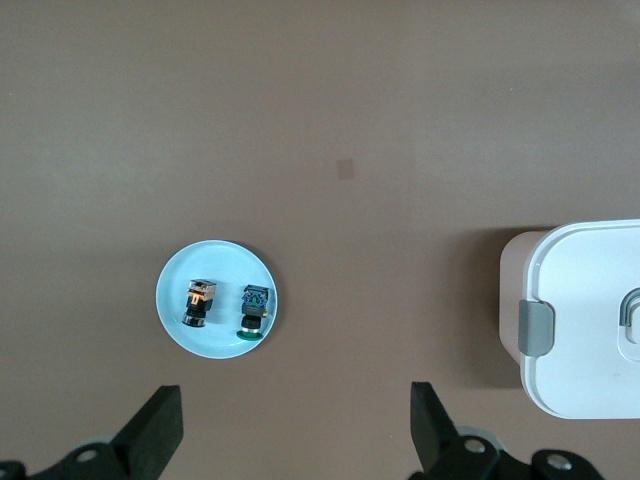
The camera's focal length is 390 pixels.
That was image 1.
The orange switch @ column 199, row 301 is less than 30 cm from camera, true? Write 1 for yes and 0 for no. 0
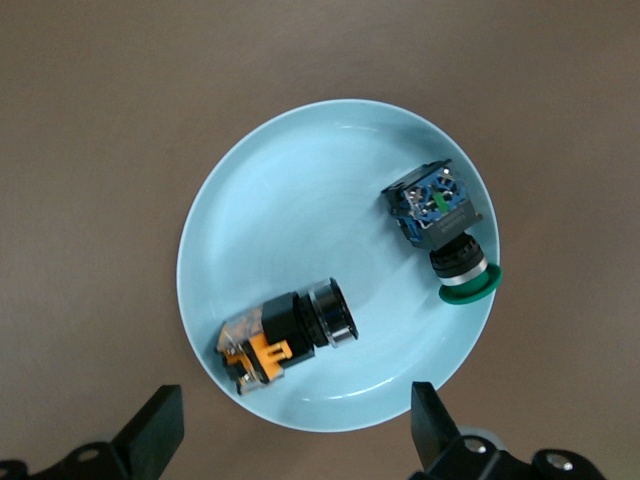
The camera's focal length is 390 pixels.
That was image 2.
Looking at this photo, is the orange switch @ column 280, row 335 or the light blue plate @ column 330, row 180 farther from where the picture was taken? The light blue plate
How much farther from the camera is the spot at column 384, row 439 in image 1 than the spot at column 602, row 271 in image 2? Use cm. 34.6 cm
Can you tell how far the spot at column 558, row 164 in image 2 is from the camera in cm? 26.1 cm
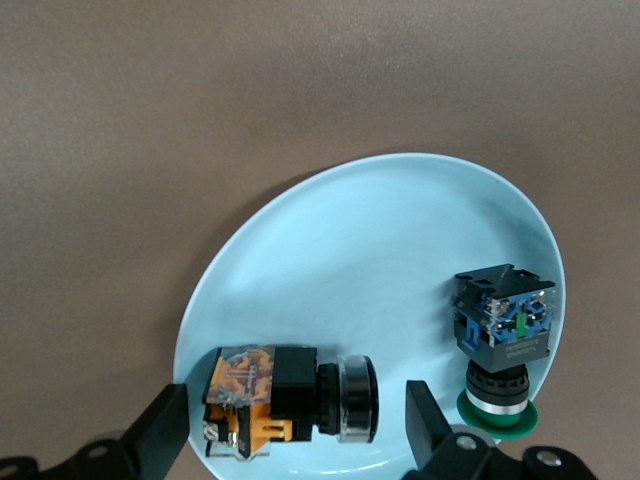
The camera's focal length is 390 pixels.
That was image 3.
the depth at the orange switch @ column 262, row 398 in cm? 14.4 cm
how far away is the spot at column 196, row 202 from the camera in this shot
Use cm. 14.8 cm
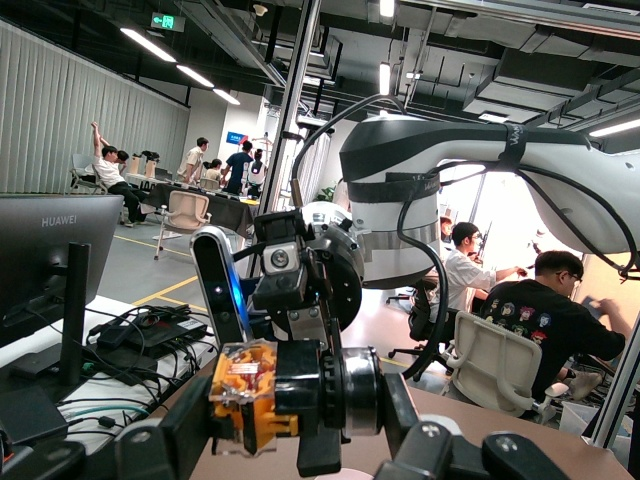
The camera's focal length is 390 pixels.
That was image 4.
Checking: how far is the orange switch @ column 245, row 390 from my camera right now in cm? 14.1 cm
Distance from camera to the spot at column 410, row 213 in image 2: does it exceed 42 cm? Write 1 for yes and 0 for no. 0
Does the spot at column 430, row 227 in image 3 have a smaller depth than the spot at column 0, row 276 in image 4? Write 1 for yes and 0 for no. 1
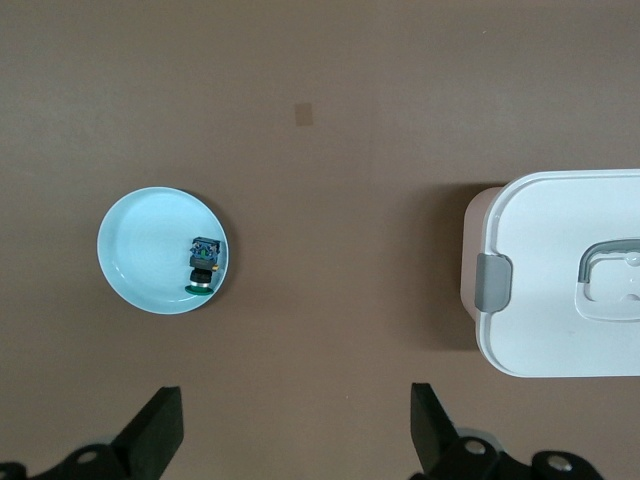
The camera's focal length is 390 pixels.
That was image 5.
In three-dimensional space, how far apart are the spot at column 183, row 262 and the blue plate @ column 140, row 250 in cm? 6.4 cm
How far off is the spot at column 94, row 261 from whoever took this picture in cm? 56.7 cm
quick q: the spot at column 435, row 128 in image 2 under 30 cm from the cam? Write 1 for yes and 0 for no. 1
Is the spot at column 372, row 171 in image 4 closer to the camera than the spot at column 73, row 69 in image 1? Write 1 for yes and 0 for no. 1
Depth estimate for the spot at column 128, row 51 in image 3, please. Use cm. 12.7 cm
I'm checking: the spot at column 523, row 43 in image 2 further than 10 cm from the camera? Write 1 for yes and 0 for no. 1
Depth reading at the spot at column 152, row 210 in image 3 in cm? 14.5 cm
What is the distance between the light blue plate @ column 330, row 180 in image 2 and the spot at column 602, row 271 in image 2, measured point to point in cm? 22.3 cm
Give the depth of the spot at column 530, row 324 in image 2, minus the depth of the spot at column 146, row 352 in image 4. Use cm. -75.8 cm
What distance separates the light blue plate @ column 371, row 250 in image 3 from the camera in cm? 17.3 cm
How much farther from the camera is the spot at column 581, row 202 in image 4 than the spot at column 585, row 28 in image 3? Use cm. 20.7 cm
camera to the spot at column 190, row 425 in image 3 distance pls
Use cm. 15.7 cm
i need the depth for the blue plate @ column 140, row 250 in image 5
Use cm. 56.3 cm
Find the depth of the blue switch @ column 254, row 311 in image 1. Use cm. 57.4 cm
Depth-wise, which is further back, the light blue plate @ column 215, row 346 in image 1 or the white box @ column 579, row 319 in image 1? The light blue plate
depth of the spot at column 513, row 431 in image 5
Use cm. 63.5 cm
